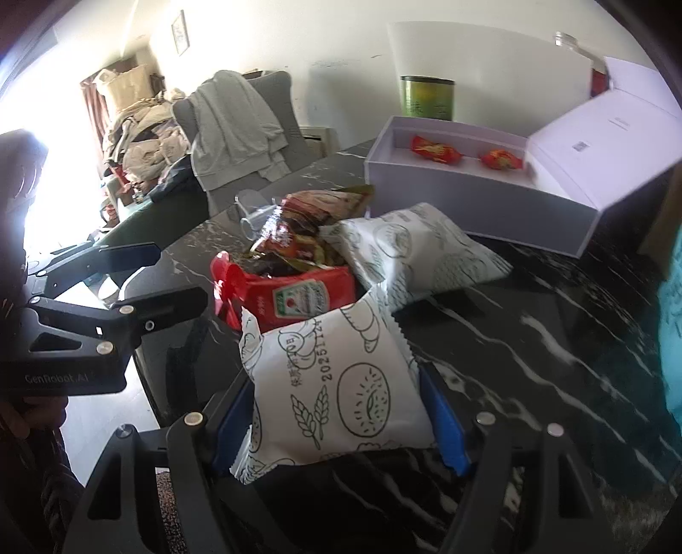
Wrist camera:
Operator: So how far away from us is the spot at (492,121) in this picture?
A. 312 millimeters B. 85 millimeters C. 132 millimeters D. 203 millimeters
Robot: A
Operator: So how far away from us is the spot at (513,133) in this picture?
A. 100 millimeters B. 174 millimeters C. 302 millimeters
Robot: C
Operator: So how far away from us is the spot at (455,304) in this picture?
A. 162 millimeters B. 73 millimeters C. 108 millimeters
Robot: A
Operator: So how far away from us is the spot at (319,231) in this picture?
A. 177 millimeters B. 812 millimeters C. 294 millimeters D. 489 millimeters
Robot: A
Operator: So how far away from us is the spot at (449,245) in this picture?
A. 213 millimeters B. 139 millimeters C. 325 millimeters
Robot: B
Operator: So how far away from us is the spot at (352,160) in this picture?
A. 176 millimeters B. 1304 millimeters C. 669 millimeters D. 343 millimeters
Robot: D
